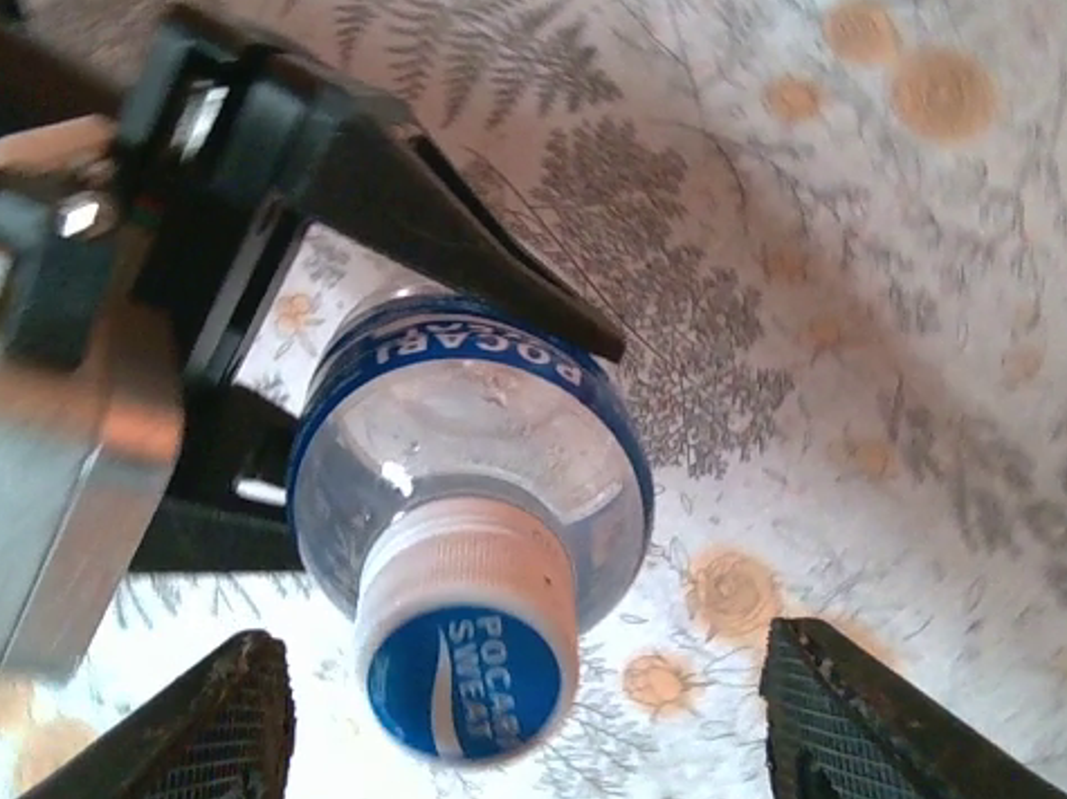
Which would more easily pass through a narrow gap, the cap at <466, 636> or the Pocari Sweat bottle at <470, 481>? The cap
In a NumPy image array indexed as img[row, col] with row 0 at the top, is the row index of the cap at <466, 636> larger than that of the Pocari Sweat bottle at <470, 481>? Yes
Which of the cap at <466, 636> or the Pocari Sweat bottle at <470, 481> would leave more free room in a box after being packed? The cap
